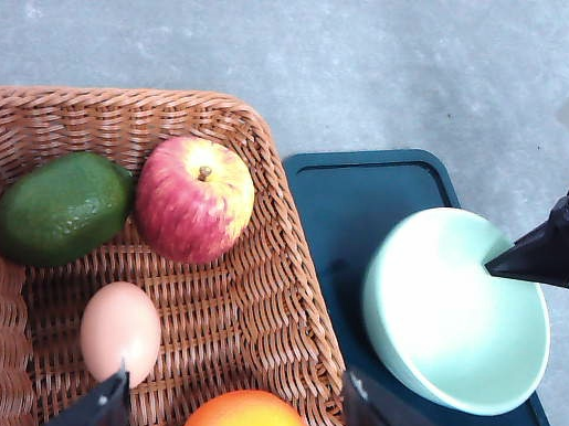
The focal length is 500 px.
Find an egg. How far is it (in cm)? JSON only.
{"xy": [119, 331], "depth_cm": 26.8}
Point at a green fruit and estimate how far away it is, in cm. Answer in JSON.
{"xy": [67, 206], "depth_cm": 26.9}
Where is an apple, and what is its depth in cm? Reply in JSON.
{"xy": [193, 210], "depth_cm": 27.7}
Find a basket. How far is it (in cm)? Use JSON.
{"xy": [244, 320], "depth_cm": 33.1}
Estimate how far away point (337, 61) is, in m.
0.478
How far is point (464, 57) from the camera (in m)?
0.543
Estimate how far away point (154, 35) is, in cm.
42.0
